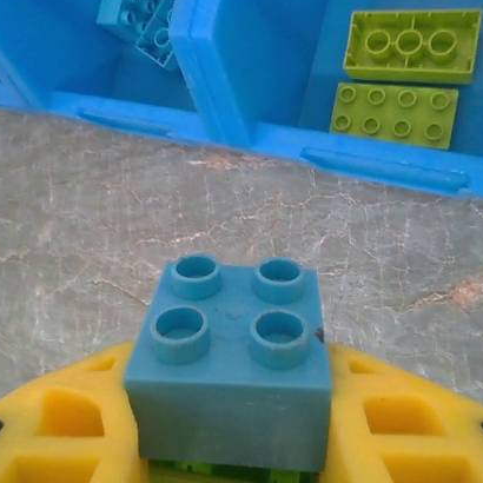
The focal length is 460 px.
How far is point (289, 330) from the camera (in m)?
0.078
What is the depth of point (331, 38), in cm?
27.6
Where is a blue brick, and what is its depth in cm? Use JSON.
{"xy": [232, 359], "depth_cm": 7.2}
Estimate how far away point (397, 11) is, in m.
0.238
